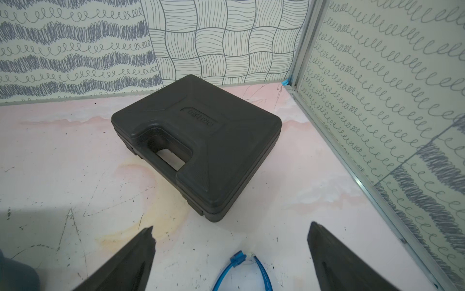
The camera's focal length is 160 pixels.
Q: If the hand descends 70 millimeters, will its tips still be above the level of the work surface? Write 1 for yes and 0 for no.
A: 1
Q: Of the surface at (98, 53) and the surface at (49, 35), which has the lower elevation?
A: the surface at (98, 53)
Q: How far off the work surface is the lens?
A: 239 millimeters
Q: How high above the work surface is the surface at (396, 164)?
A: 19 millimeters
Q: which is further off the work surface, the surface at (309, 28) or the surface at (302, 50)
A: the surface at (309, 28)
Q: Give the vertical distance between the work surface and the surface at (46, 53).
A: 84 millimeters
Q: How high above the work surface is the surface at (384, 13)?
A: 182 millimeters
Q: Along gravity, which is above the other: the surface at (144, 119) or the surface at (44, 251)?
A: the surface at (144, 119)
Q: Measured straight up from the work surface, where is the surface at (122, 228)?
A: 0 millimeters
